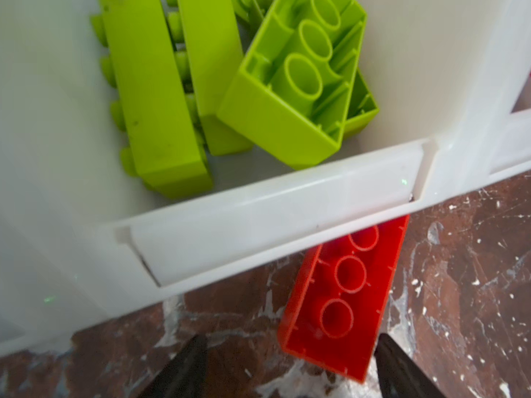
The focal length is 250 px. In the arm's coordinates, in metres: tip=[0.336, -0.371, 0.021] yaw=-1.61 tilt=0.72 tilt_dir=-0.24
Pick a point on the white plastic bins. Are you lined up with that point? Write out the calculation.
White plastic bins: pixel (264, 220)
Spot straight below the gripper: (289, 351)
Offset right in the image ≈ -0.013 m
Offset up in the image ≈ 0.042 m
Image right, in the arm's axes = (cos(yaw), sin(yaw)) = (cos(-1.61), sin(-1.61)) = (-0.039, -0.999)
Image up, in the arm's axes = (-sin(yaw), cos(yaw)) = (0.999, -0.039)
Move = offset right · image right + offset up · image up = -0.013 · (-0.039, -0.999) + 0.042 · (0.999, -0.039) = (0.042, 0.011) m
Target = tip + move = (0.336, -0.371) + (0.042, 0.011) = (0.378, -0.360) m
Distance to move = √(0.042² + 0.011²) = 0.043 m
Lined up (within 0.02 m)? 0.043 ≥ 0.02, so no
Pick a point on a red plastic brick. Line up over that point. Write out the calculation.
Red plastic brick: pixel (340, 295)
Spot straight below the gripper: (289, 351)
Offset right in the image ≈ 0.019 m
Offset up in the image ≈ 0.020 m
Image right, in the arm's axes = (cos(yaw), sin(yaw)) = (cos(-1.61), sin(-1.61)) = (-0.039, -0.999)
Image up, in the arm's axes = (-sin(yaw), cos(yaw)) = (0.999, -0.039)
Move = offset right · image right + offset up · image up = 0.019 · (-0.039, -0.999) + 0.020 · (0.999, -0.039) = (0.019, -0.020) m
Target = tip + move = (0.336, -0.371) + (0.019, -0.020) = (0.355, -0.391) m
Distance to move = √(0.019² + (-0.020)²) = 0.028 m
Lined up already (within 0.02 m)? 0.028 ≥ 0.02, so no
